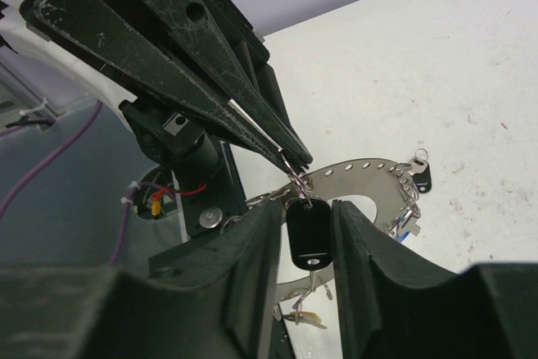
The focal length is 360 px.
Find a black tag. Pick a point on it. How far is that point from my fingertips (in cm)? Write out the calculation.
Where the fingertips would meet: pixel (305, 205), depth ≈ 14.9 cm
Black tag: pixel (309, 220), depth ≈ 16.7 cm
Forward = object depth - fingertip depth = 16.7 - 14.9 = 1.8 cm
Right of the fingertips ≈ 0.1 cm
Down from the fingertips ≈ 0.9 cm
Total distance = √(forward² + right² + down²) = √(1.8² + 0.1² + 0.9²) = 2.0 cm
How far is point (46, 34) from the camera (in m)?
0.146
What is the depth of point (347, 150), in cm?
48.3
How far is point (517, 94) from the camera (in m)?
0.492
